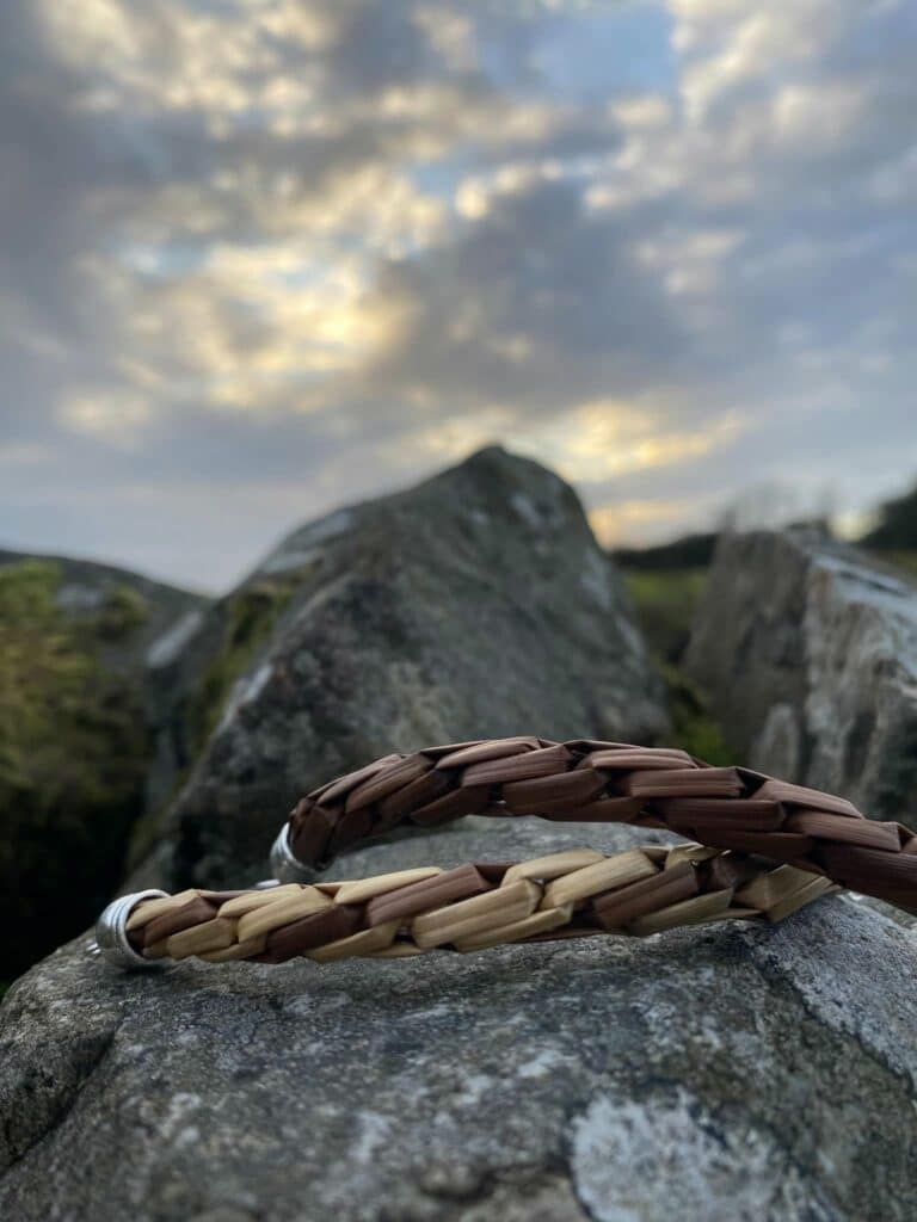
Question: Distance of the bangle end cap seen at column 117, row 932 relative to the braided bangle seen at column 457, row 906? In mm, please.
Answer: The 3D distance between the braided bangle seen at column 457, row 906 and the bangle end cap seen at column 117, row 932 comes to 35 mm.

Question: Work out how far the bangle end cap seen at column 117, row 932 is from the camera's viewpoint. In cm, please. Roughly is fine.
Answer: From the lens, the bangle end cap seen at column 117, row 932 is about 13 cm away.

